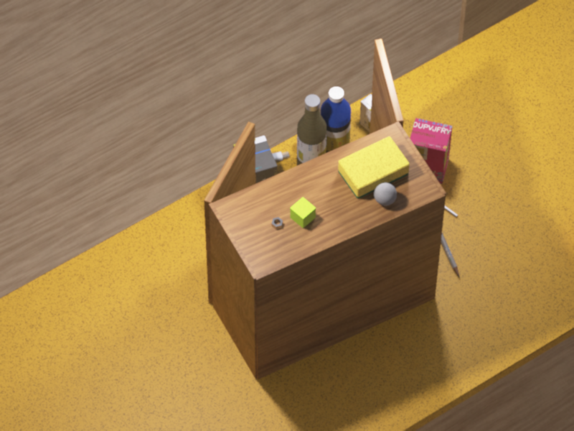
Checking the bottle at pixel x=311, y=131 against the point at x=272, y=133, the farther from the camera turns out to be the point at x=272, y=133.
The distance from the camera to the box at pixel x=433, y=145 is 5.2 metres.
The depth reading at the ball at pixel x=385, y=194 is 4.7 metres.
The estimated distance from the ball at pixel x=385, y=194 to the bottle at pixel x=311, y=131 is 0.4 metres.
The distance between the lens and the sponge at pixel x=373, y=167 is 4.8 metres.
